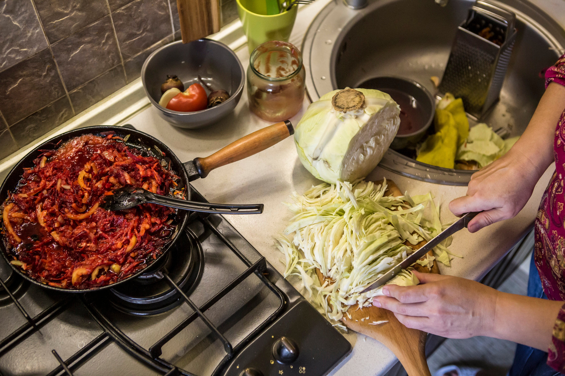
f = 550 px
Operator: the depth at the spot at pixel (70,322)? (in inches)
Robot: I'd say 27.8 inches.
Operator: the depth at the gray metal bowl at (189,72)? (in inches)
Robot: I'd say 36.8 inches.
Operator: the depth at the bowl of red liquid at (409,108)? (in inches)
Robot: I'd say 41.5 inches.
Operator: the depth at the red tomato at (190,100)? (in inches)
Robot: I'd say 33.7 inches.
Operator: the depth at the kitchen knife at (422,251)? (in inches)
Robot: I'd say 28.7 inches.
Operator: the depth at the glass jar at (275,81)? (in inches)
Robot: I'd say 33.1 inches.
